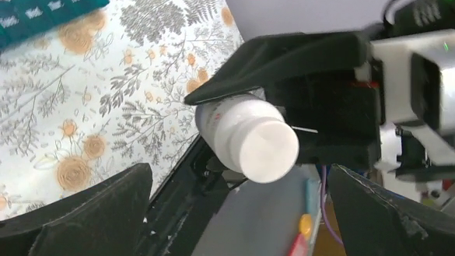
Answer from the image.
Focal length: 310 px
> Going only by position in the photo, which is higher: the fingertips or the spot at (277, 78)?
the spot at (277, 78)
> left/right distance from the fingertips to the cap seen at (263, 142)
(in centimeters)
1.3 right
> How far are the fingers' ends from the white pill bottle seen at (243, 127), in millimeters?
33
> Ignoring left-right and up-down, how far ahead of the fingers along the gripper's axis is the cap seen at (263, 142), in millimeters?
25
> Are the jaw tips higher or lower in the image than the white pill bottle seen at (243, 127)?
lower
